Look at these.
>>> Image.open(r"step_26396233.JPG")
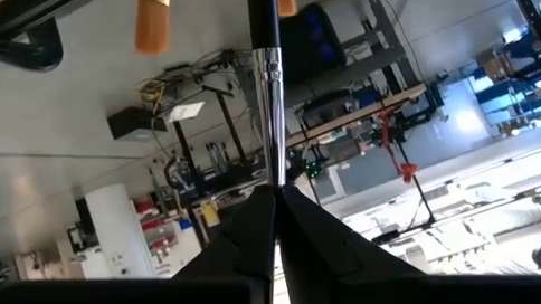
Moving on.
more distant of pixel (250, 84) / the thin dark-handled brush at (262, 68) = Pixel (250, 84)
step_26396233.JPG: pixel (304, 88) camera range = 2.62 m
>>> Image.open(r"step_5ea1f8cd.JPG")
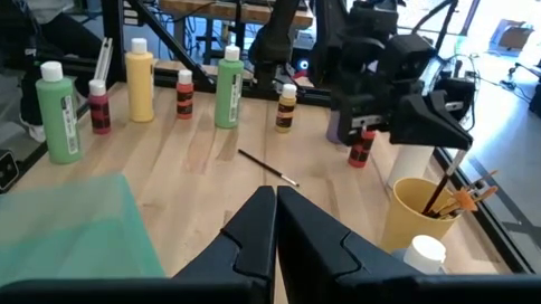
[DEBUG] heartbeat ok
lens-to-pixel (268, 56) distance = 0.81 m
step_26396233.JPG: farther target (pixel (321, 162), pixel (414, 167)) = Pixel (321, 162)
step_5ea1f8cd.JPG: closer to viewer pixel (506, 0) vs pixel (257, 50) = Pixel (257, 50)
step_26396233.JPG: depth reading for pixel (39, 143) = 3.00 m
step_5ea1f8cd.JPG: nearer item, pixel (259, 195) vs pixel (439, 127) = Pixel (259, 195)
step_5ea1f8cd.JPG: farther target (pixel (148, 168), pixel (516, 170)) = Pixel (516, 170)
